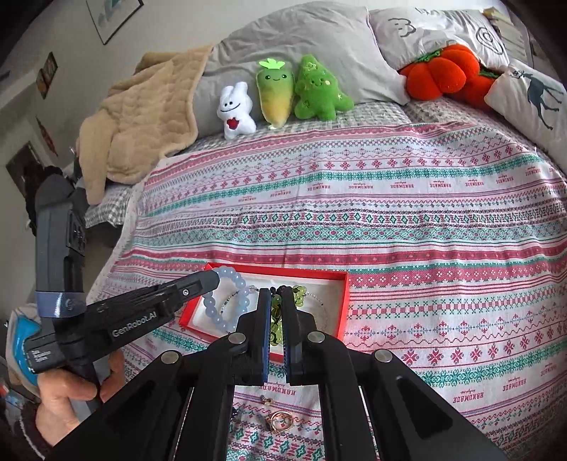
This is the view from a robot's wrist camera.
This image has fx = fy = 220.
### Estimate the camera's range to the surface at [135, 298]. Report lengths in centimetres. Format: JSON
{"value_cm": 11.9}

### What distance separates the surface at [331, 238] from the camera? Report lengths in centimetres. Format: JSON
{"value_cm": 28.9}

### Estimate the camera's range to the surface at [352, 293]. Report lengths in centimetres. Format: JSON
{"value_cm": 24.6}

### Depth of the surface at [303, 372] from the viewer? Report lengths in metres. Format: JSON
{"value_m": 0.064}

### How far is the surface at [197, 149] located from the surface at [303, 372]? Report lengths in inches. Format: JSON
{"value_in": 31.6}

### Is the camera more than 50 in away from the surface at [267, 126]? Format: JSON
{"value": false}

